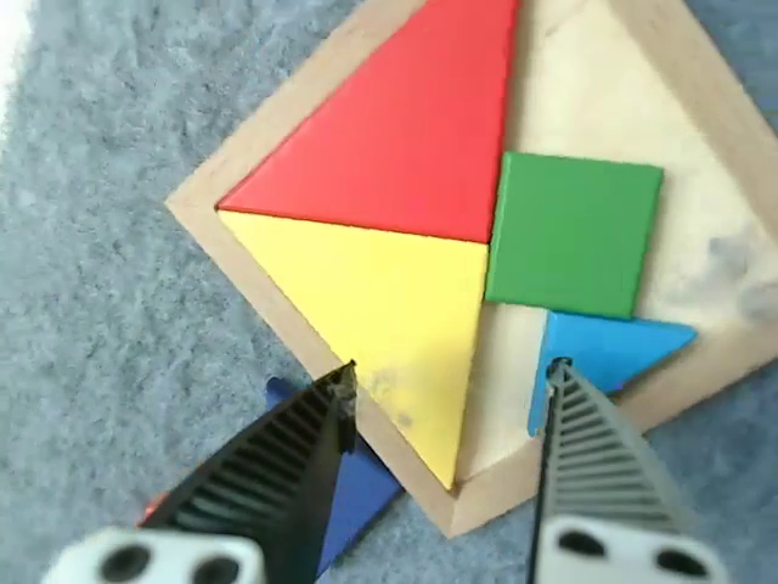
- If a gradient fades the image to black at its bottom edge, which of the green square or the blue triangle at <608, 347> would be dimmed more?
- The blue triangle
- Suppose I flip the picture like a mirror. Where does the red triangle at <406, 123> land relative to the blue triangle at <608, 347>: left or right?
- Right
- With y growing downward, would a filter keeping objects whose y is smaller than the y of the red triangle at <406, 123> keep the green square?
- No
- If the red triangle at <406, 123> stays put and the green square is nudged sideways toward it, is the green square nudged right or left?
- Left
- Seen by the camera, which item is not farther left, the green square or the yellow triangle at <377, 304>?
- The green square
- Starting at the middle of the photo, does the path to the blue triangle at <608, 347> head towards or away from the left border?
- Away from
